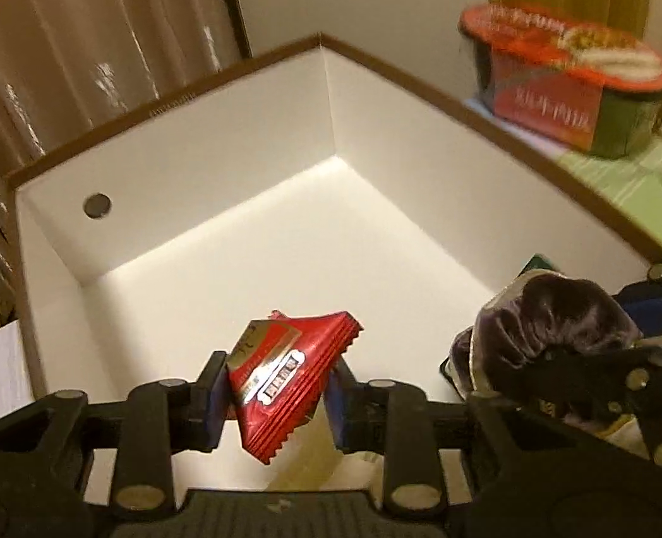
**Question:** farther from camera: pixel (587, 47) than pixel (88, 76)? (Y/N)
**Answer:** N.

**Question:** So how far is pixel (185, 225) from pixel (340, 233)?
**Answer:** Close to 117 mm.

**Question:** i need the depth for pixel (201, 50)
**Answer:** About 1053 mm.

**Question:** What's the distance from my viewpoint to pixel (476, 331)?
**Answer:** It's about 155 mm away.

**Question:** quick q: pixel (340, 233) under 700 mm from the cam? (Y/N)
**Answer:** Y.

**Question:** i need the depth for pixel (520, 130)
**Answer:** I'd say 393 mm.

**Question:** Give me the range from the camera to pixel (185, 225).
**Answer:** Estimated at 342 mm.

